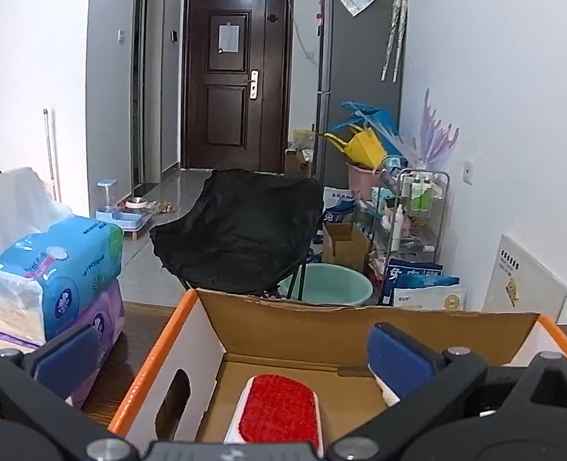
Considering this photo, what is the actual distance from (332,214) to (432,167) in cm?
77.9

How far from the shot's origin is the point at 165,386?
25.5cm

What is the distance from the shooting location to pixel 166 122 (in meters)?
4.015

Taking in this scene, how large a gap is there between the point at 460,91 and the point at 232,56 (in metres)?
3.100

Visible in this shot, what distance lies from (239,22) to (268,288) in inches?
144.67

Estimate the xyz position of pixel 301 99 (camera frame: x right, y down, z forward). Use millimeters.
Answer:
(210, -1386, 4370)

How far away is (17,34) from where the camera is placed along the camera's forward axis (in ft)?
6.867

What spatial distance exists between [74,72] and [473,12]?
2196mm

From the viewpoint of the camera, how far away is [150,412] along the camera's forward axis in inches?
8.98

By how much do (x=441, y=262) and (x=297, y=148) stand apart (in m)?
2.671

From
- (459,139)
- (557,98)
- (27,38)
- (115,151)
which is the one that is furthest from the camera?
(115,151)

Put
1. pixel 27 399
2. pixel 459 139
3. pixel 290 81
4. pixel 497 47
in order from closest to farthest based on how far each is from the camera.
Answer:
pixel 27 399 < pixel 497 47 < pixel 459 139 < pixel 290 81

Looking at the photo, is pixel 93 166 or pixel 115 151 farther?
pixel 115 151

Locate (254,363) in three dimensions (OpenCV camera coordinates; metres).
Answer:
(-0.025, 0.119, 0.369)

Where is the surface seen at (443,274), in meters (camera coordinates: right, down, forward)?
(0.731, 0.198, 1.835)

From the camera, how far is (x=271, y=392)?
277 mm

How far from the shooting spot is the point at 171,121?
419.7 centimetres

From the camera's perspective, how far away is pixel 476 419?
0.066 metres

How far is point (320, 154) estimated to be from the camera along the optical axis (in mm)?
2894

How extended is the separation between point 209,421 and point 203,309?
97 millimetres

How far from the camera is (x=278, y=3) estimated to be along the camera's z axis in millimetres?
4052

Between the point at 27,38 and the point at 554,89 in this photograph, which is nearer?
the point at 554,89

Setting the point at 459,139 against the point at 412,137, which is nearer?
the point at 459,139
